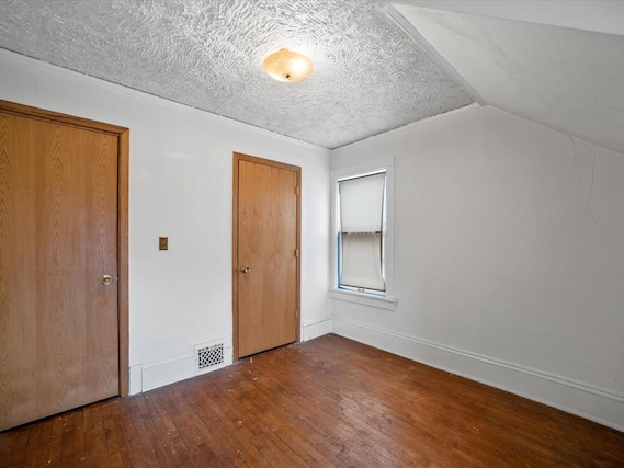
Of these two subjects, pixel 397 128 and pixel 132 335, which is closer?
pixel 132 335

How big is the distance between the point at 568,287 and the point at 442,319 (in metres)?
1.02

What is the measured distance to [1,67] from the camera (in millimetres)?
1840

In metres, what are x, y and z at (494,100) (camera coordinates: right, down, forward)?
(1.44, -1.06, 2.26)

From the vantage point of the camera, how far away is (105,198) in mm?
2232

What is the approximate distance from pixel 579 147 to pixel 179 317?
351 cm

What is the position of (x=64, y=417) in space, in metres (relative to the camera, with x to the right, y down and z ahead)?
(-1.79, 1.32, 2.02)

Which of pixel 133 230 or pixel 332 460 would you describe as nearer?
pixel 332 460

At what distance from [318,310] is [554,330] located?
2.39 meters

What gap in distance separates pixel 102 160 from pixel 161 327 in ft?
4.81

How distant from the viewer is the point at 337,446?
1752 mm

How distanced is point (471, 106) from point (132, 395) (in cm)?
387

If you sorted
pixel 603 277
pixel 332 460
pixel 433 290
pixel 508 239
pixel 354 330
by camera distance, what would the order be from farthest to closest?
pixel 354 330 > pixel 433 290 > pixel 508 239 > pixel 603 277 > pixel 332 460

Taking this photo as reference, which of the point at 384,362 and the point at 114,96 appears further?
the point at 384,362

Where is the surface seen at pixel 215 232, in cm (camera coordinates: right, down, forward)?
(-97, -1, 282)

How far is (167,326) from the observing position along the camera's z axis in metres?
2.50

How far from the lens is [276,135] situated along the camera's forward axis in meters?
3.33

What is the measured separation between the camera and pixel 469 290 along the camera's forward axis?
104 inches

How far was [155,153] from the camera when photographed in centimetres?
246

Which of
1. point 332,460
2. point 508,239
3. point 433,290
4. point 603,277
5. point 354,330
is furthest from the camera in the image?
point 354,330

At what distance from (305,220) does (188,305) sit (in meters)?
1.70

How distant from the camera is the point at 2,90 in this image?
1.85 meters

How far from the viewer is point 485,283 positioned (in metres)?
2.56
